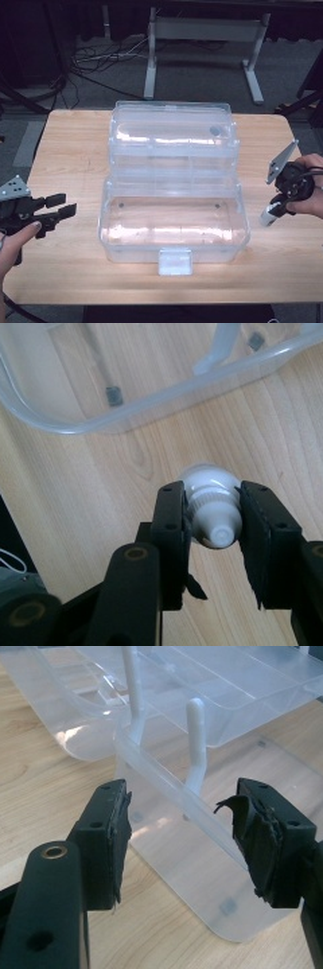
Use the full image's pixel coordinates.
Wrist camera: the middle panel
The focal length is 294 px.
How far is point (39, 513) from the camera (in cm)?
23.9
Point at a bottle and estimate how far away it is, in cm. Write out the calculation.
Pixel: (212, 491)
Endpoints: (188, 506), (238, 505)
Size in the image = sqrt((238 - 188)^2 + (506 - 505)^2) = 50 px
True size: about 1.6 cm
Depth = focal length * true size / size in the image = 294 * 1.6 / 50 = 9.4 cm
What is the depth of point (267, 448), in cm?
23.9
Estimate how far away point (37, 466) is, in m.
0.235
